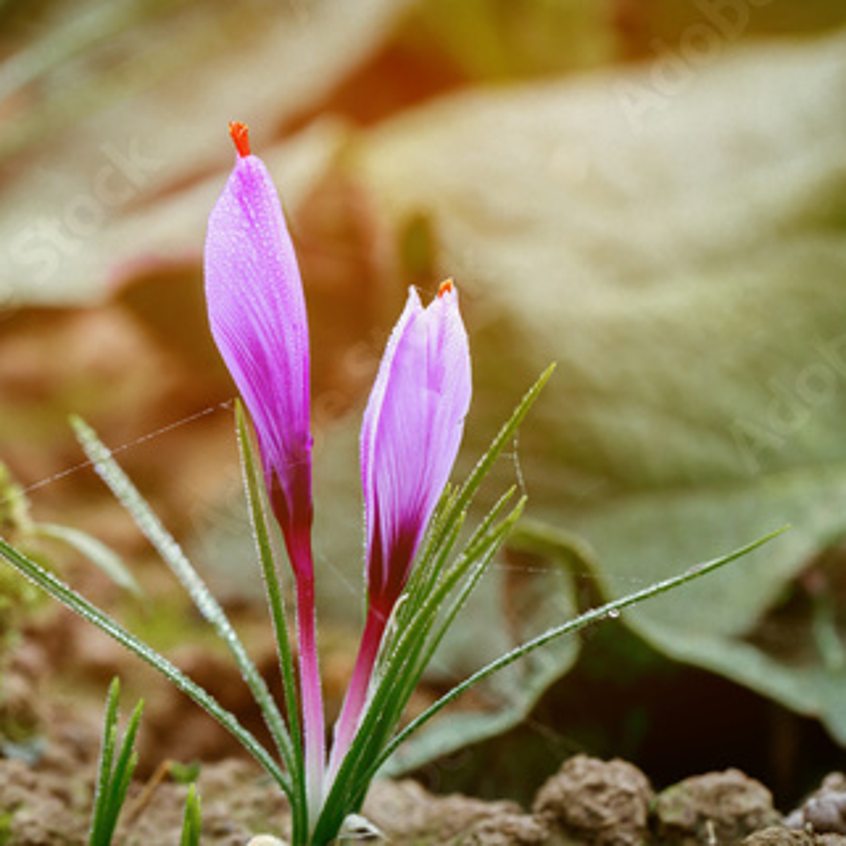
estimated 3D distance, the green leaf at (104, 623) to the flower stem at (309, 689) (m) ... 0.028
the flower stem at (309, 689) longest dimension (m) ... 0.035
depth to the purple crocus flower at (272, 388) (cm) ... 23.8
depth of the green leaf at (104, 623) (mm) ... 237
